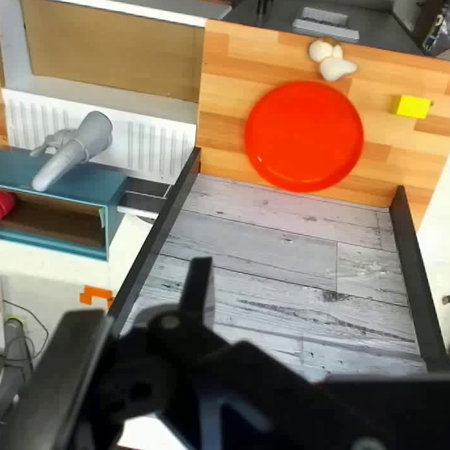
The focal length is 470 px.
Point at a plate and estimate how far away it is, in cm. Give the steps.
Position in the image: (304, 136)
Edges: (243, 137), (363, 137)
Size in pixels = 363 - 243 = 120 px
Real size ≈ 18.6 cm
Distance from the camera = focal length × real size / size in pixels = 470 × 18.6 / 120 = 72.8 cm
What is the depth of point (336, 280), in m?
0.615
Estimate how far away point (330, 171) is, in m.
0.759
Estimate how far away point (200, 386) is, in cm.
9.5
